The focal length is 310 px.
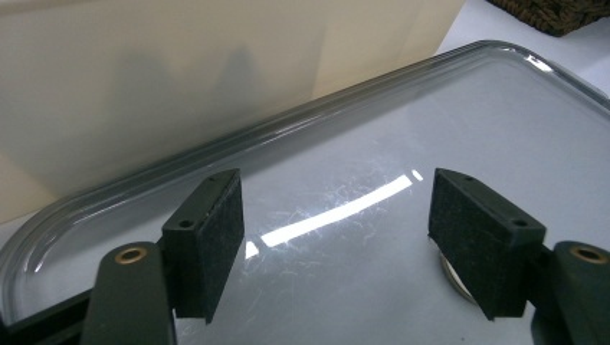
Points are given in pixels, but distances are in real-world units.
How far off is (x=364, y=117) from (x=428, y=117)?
3.6 cm

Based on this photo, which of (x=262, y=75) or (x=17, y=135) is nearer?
(x=17, y=135)

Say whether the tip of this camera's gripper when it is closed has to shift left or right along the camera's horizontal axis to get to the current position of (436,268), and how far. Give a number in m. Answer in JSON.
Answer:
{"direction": "right", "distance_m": 0.041}

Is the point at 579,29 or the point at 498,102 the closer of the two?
the point at 498,102

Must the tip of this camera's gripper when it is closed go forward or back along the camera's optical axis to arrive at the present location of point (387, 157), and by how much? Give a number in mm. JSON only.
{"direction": "forward", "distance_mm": 36}

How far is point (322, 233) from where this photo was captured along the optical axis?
0.406 ft

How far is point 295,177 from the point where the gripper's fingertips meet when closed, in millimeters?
28

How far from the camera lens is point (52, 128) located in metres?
0.093

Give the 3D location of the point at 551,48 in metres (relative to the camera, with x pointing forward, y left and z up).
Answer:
(0.228, -0.181, 0.092)

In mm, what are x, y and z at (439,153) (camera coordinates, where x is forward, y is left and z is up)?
(155, -67, 10)

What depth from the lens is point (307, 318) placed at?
0.106m

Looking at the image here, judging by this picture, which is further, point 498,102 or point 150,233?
point 498,102

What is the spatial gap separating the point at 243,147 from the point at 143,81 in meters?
0.053

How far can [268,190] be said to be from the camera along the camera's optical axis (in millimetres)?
132

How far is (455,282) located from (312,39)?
0.357 feet

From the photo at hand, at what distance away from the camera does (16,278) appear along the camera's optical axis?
0.337ft

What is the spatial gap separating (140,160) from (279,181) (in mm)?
56

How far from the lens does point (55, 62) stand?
0.262 feet

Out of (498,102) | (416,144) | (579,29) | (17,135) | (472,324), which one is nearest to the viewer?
(17,135)

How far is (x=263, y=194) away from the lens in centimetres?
13.1

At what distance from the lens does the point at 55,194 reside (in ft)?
0.372

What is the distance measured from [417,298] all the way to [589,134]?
15.1 centimetres

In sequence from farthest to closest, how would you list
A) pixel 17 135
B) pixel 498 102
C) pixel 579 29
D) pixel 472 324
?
pixel 579 29 → pixel 498 102 → pixel 472 324 → pixel 17 135

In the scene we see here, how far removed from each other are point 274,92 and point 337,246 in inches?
2.79

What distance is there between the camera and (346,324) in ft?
0.348

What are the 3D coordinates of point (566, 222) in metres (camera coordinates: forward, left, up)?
(0.139, -0.117, -0.022)

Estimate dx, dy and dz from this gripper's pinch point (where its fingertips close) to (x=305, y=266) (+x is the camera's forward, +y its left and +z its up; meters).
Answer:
(0.002, 0.009, -0.027)
